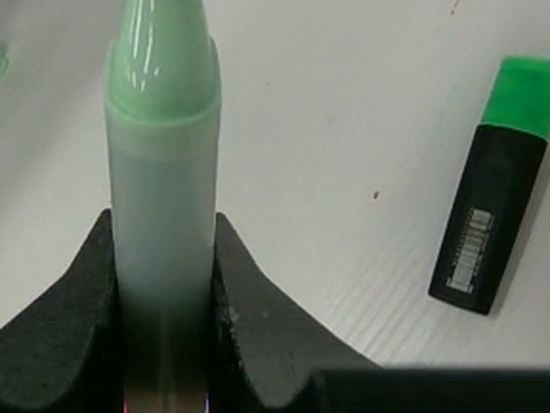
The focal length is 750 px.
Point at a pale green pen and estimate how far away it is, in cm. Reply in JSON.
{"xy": [165, 81], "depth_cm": 8.4}
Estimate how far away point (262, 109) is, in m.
0.374
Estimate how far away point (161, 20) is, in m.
0.082
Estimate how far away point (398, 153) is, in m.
0.329
